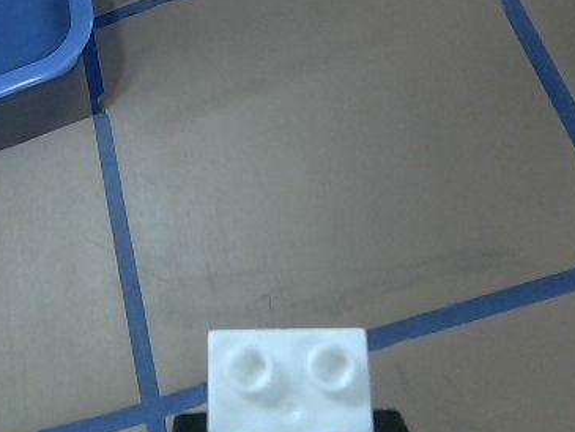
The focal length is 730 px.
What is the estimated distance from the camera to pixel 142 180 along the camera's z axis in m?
0.407

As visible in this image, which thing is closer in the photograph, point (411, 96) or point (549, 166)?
point (549, 166)

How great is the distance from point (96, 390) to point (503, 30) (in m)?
0.282

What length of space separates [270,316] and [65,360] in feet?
0.363

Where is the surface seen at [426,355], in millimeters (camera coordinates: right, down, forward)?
(63, 63, 341)

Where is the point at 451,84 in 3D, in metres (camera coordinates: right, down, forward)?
(0.085, -0.069, 0.390)

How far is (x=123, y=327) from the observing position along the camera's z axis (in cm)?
37.6

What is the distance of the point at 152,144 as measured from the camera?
41.4 cm

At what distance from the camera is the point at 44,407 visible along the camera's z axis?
369 mm

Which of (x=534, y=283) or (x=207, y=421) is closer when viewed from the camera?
(x=207, y=421)

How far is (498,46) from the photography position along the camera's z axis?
1.286 feet

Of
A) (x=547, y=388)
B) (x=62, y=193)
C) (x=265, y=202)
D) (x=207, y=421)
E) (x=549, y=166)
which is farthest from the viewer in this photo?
(x=62, y=193)

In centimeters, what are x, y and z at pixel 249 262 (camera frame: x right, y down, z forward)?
(-1.9, 2.4, 37.5)

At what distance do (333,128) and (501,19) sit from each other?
10.7 cm

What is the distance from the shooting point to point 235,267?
37.6 cm

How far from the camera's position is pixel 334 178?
0.383 metres

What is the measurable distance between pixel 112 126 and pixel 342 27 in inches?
5.71

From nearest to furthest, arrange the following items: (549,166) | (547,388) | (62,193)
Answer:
1. (547,388)
2. (549,166)
3. (62,193)

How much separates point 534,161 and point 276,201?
12.8 cm

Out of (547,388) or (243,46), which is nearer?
(547,388)

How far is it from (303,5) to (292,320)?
188mm

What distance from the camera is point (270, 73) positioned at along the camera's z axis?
0.416m

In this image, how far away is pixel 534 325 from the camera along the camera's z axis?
0.336 m
